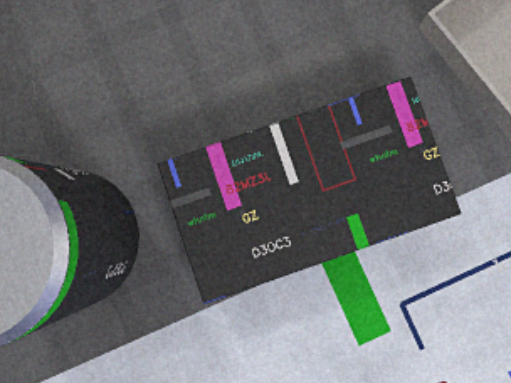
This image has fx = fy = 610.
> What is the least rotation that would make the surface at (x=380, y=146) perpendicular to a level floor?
90°
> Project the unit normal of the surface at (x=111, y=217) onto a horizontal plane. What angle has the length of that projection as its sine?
90°
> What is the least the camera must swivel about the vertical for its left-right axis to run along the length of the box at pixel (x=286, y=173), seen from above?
19°
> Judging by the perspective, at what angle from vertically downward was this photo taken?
4°
